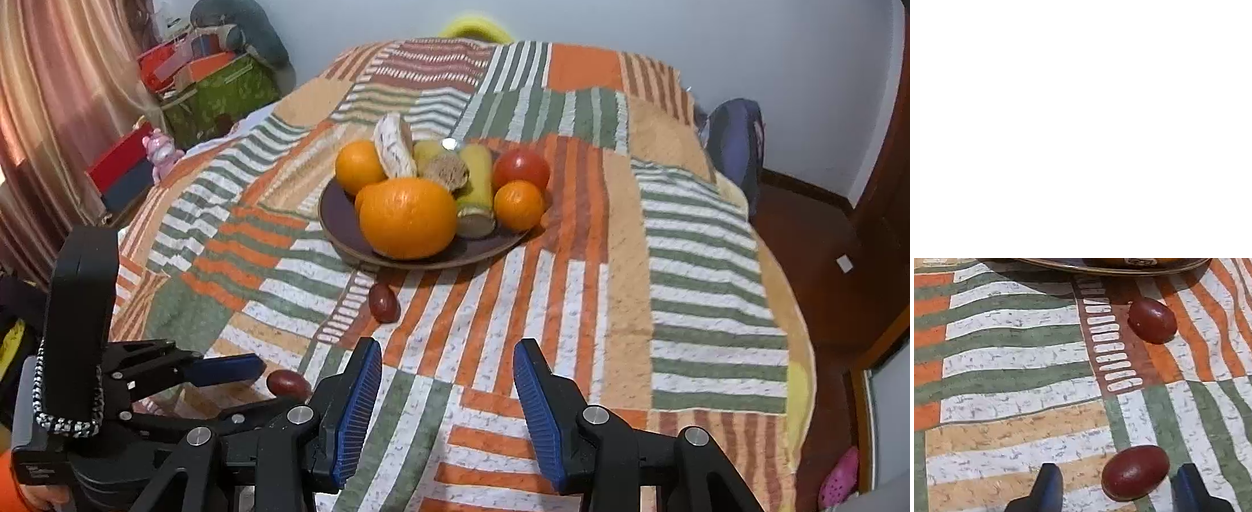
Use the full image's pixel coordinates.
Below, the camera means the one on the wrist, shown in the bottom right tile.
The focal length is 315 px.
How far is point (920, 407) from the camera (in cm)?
12.5
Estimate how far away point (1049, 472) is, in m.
0.106
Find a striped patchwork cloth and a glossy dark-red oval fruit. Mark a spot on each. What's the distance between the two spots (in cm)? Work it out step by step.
Striped patchwork cloth: at (1018, 349), depth ≈ 15.2 cm
Glossy dark-red oval fruit: at (1134, 473), depth ≈ 11.7 cm
Offset across the image ≈ 7.7 cm
Depth offset = 15.2 − 11.7 = 3.5 cm
Distance = √(offset across the image² + depth offset²) = √(7.7² + 3.5²) = 8.5 cm
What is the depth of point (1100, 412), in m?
0.141
